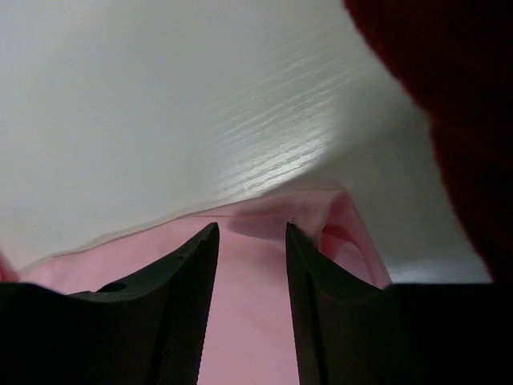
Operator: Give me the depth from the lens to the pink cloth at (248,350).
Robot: 19.2 cm
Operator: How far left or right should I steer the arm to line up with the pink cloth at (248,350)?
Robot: left by 0.3 cm
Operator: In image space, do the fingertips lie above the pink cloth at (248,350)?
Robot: yes
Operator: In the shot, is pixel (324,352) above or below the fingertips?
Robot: below
